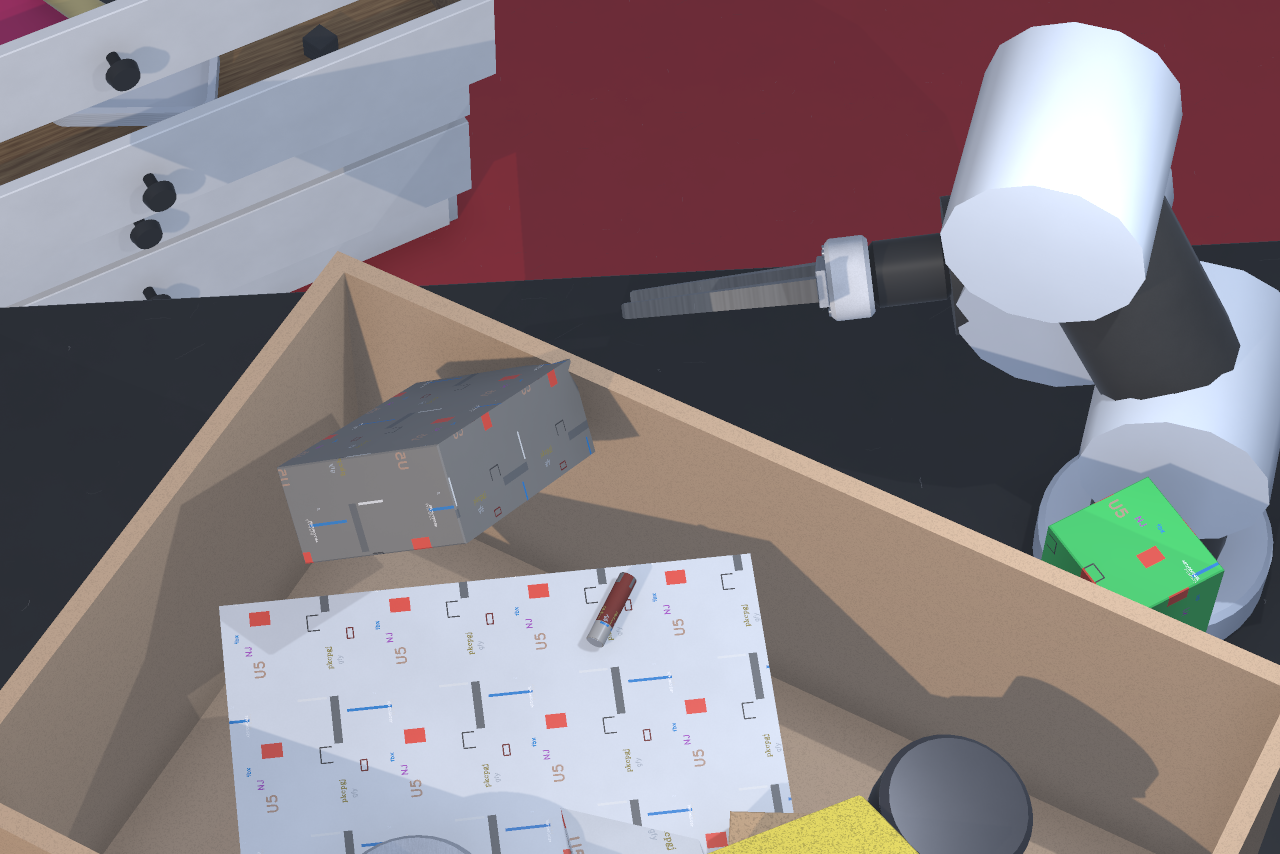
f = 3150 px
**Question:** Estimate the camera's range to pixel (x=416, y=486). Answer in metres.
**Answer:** 1.65 m

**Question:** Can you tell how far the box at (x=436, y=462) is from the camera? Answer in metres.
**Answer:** 1.63 m

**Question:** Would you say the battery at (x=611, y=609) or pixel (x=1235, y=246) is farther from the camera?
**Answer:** Pixel (x=1235, y=246)

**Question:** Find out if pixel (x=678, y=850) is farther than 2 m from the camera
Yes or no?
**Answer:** No

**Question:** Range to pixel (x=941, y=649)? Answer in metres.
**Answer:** 1.78 m

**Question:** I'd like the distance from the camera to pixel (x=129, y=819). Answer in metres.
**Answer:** 1.83 m

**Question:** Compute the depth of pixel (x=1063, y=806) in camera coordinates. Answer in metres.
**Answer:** 1.84 m

